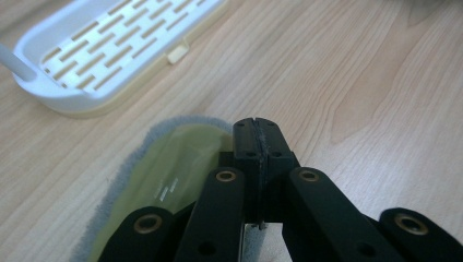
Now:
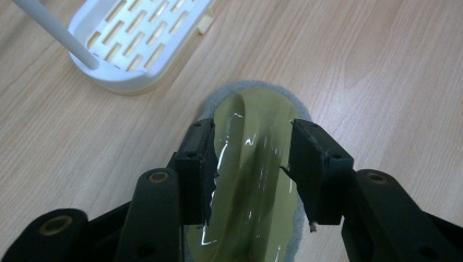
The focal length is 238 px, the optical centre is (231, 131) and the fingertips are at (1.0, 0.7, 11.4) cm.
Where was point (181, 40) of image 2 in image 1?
[141, 66]
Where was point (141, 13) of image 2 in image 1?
[109, 36]
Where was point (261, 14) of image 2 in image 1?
[242, 51]
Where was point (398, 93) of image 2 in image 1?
[400, 158]
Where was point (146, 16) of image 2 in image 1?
[114, 39]
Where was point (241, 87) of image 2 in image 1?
[189, 123]
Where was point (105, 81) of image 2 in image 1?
[39, 96]
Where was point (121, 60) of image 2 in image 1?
[72, 79]
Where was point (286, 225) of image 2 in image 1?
out of view
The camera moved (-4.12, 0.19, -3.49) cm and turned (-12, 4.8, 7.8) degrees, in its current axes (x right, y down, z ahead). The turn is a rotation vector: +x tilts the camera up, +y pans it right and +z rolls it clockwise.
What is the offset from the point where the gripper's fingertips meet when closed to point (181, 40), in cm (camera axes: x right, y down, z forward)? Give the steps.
Same point in image 1: (141, 66)
Lens distortion: small
Without the rotation = (141, 66) rotated by (12, -4.8, -7.8) degrees = (96, 21)
Disparity in x = 96 - 181 = -85 px
Pixels from centre = 96 - 231 = -135 px
Depth = (focal length * move right - pixels from centre * move ahead) / disparity = (238 * (-4.12) - (-135) * (-3.49)) / (-85) = (-980.56 - 471.15) / (-85) = -1451.71 / (-85) = 17.1 cm
Right of the camera = (x - centre x) * depth / focal length = (181 - 231) * 17.1 / 238 = -3.6 cm
Down from the camera = (y - centre y) * depth / focal length = (40 - 131) * 17.1 / 238 = -6.5 cm
Offset = (right, down, depth) - fingertips = (-3.6, -6.5, 17.1) - (1.0, 0.7, 11.4) = (-4.6, -7.2, 5.7) cm
Between the fingers? no
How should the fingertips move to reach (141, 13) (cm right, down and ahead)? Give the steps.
Same point in image 1: (109, 36)
Lens distortion: small
Without the rotation = (109, 36) rotated by (12, -4.8, -7.8) degrees = (49, -12)
Disparity in x = 49 - 141 = -92 px
Pixels from centre = 49 - 231 = -182 px
Depth = (focal length * move right - pixels from centre * move ahead) / disparity = (238 * (-4.12) - (-182) * (-3.49)) / (-92) = (-980.56 - 635.18) / (-92) = -1615.74 / (-92) = 17.6 cm
Right of the camera = (x - centre x) * depth / focal length = (141 - 231) * 17.6 / 238 = -6.7 cm
Down from the camera = (y - centre y) * depth / focal length = (13 - 131) * 17.6 / 238 = -8.7 cm
Offset = (right, down, depth) - fingertips = (-6.7, -8.7, 17.6) - (1.0, 0.7, 11.4) = (-7.7, -9.4, 6.2) cm
Between the fingers? no
